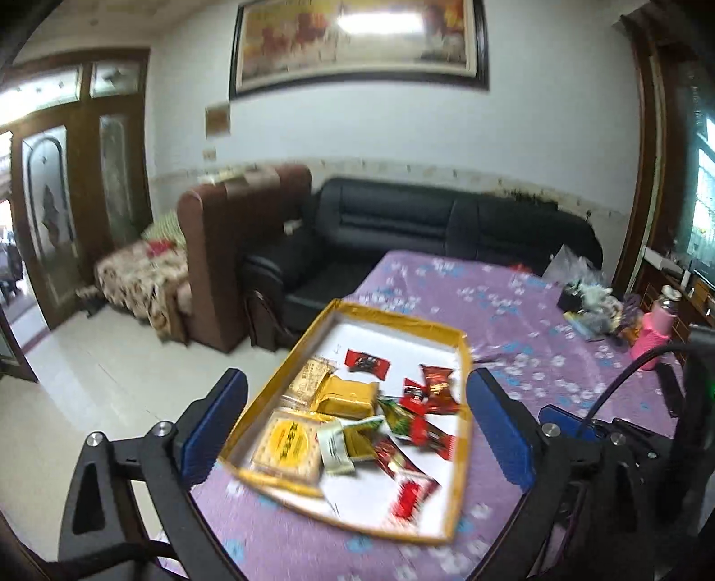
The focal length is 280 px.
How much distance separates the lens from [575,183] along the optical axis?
1.259 metres

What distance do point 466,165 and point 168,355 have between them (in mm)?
2121

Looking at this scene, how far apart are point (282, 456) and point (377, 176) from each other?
5.626 feet

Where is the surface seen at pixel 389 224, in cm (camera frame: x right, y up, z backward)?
(17.9, 36.6, -151.2)

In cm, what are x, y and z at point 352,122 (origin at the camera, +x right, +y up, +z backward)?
(-3.2, 108.0, -155.6)

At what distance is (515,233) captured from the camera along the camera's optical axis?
1.329 metres

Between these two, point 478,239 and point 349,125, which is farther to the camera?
point 349,125

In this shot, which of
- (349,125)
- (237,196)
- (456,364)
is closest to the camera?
(456,364)

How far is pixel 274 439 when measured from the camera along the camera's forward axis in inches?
9.69

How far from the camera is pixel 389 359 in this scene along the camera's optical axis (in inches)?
15.61

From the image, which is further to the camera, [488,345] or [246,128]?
[246,128]

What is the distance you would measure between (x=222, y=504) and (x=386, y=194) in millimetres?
1532

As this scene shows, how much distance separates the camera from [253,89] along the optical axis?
5.144 feet

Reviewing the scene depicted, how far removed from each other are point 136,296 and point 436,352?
1.826 metres

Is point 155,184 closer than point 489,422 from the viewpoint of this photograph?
No

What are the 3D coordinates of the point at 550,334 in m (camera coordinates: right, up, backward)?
(0.393, -0.087, -0.460)

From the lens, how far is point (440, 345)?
0.420 m

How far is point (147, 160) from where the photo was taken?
2067 mm

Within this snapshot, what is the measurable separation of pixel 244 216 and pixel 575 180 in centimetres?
195.7

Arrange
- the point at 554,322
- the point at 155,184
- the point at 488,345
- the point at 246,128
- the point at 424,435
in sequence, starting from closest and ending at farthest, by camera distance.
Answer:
the point at 424,435, the point at 488,345, the point at 554,322, the point at 246,128, the point at 155,184

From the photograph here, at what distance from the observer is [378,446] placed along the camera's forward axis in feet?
0.863

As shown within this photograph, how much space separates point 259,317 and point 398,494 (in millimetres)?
1293

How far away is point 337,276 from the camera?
1.426 metres
